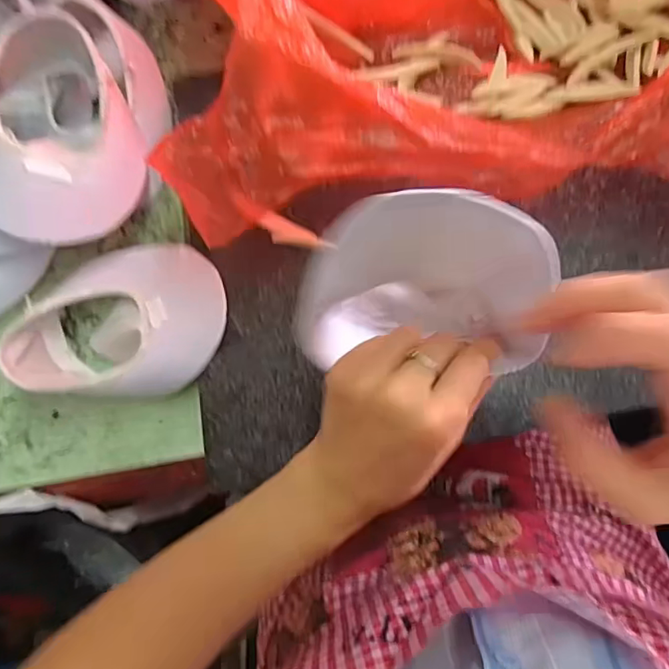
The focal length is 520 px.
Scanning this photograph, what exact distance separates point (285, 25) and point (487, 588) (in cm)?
33.3

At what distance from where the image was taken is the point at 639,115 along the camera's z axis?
33.7 cm

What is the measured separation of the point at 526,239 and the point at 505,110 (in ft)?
0.813

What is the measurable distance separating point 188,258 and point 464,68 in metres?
0.272

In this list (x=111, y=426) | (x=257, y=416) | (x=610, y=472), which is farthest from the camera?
(x=111, y=426)

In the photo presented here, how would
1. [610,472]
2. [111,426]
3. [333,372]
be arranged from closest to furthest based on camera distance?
[610,472]
[333,372]
[111,426]

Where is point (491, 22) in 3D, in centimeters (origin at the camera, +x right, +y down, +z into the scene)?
(13.4, -26.4, 42.3)

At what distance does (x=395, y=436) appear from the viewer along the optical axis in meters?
0.251

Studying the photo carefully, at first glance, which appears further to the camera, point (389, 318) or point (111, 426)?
point (111, 426)

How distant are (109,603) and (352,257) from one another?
21.3 centimetres

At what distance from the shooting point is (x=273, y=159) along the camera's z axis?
0.321m

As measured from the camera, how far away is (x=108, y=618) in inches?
10.87

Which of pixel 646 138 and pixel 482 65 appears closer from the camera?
pixel 646 138

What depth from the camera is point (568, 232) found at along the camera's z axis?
0.381m

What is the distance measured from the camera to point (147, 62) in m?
0.437

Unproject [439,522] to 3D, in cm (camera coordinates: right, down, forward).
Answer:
(8.2, 14.3, 39.2)

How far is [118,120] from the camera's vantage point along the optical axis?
15.75 inches

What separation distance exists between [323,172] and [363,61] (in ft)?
0.544

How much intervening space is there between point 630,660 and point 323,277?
22.3cm

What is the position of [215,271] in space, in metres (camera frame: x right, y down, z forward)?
(-0.086, -0.047, 0.402)

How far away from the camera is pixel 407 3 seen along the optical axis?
408mm

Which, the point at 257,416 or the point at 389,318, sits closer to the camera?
the point at 389,318

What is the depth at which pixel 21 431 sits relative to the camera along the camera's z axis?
421 millimetres
